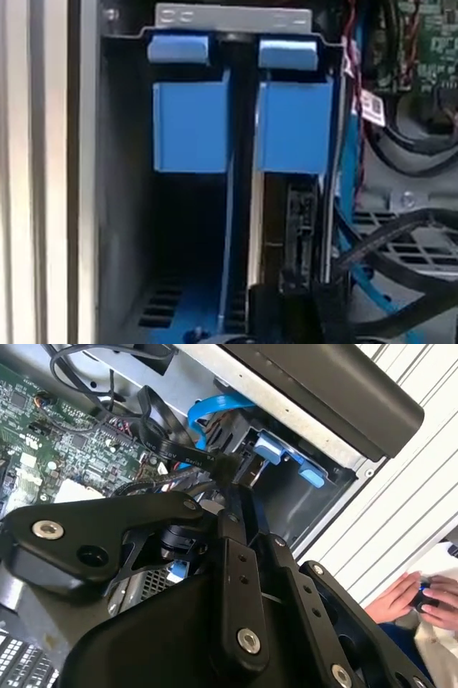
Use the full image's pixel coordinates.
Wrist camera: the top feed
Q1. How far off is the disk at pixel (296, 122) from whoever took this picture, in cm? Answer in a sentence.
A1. The distance between the lens and the disk at pixel (296, 122) is 17.7 centimetres.

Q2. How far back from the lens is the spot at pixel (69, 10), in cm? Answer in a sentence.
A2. In camera coordinates, the spot at pixel (69, 10) has a depth of 32.7 centimetres.

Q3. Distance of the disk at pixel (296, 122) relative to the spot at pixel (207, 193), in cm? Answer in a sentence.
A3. The straight-line distance between the spot at pixel (207, 193) and the disk at pixel (296, 122) is 13.3 centimetres.

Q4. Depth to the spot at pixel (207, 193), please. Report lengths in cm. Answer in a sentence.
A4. From where the picture was taken, the spot at pixel (207, 193) is about 30.5 centimetres away.

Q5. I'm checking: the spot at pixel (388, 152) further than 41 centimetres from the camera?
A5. no

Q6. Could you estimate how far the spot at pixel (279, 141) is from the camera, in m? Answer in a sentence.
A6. From the lens, the spot at pixel (279, 141) is about 0.178 metres away.

